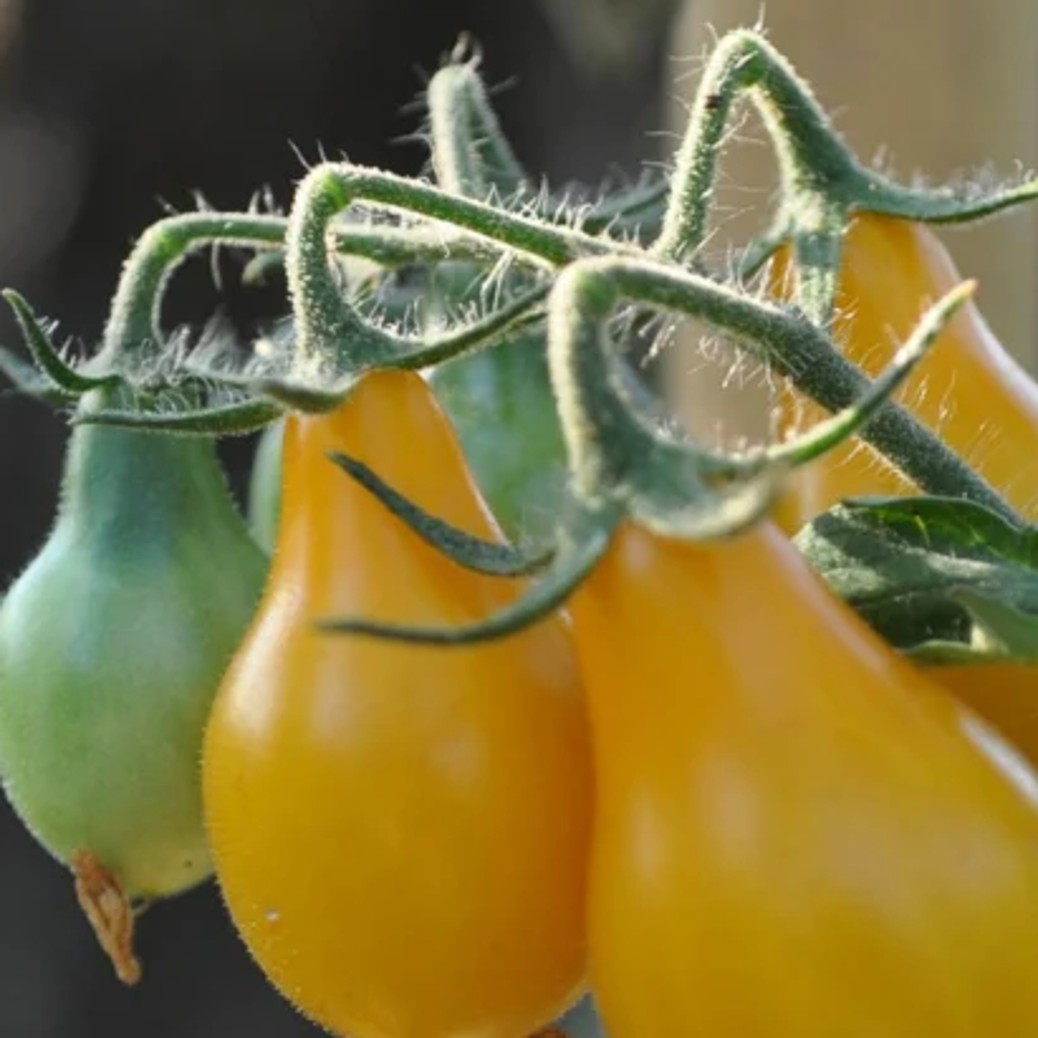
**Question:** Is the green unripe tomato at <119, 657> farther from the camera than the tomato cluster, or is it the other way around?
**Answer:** the green unripe tomato

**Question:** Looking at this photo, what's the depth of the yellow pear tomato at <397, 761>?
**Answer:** 199 mm

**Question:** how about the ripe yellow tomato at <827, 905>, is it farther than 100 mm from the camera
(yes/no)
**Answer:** yes

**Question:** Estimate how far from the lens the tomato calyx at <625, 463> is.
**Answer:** 194 mm

